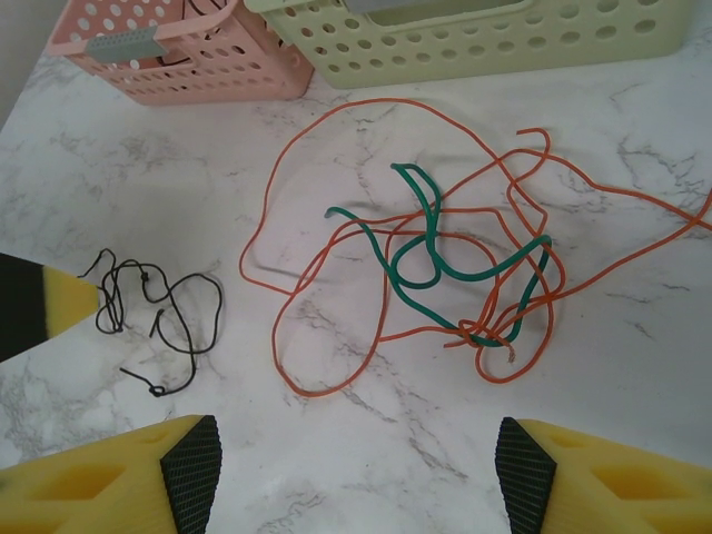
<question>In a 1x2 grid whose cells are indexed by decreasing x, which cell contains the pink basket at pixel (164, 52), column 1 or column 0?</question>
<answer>column 1</answer>
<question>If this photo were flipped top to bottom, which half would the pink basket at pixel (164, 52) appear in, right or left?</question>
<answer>left</answer>
